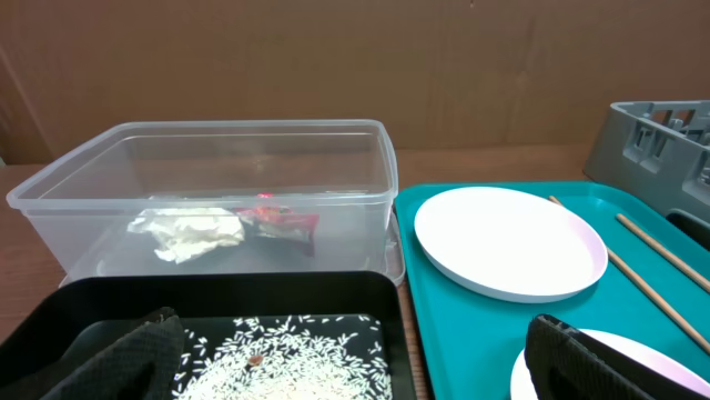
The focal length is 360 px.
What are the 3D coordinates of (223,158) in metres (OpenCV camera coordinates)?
(-0.165, -0.053, 0.449)

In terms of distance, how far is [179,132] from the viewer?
427 mm

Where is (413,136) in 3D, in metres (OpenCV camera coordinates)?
(0.098, -0.110, 0.616)

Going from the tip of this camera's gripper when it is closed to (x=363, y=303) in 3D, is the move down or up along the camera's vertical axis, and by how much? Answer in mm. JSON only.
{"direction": "down", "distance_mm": 52}

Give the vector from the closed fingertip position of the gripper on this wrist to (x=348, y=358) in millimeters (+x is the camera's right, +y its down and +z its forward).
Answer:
(-4, 84, 175)

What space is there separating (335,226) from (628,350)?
0.211 meters

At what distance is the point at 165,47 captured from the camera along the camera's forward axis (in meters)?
0.523

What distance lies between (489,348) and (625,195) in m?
0.313

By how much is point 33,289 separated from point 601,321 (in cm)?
51.0

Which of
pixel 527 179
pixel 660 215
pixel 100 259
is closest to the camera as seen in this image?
pixel 100 259

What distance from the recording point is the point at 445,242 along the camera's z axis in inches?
14.96

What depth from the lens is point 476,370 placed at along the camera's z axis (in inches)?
10.31

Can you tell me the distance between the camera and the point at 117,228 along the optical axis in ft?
0.935

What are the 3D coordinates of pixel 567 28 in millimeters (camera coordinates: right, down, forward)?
(323, -263, 545)

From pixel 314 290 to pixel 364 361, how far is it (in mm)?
67

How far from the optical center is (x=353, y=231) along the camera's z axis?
29.3 cm

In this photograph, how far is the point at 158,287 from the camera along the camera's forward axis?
0.946ft

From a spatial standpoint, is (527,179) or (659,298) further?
(527,179)

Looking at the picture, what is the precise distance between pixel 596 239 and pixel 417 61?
351 mm

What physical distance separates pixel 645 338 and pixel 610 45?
1.588ft

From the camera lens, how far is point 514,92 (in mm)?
590

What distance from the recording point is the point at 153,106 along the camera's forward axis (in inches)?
22.35

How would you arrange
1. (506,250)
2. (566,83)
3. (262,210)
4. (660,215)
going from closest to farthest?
(262,210) → (506,250) → (660,215) → (566,83)

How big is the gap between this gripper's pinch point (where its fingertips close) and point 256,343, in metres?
0.215

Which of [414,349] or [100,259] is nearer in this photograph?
[414,349]

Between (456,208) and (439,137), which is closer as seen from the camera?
(456,208)

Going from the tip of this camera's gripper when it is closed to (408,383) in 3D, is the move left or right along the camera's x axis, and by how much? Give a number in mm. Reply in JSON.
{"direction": "right", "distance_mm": 34}
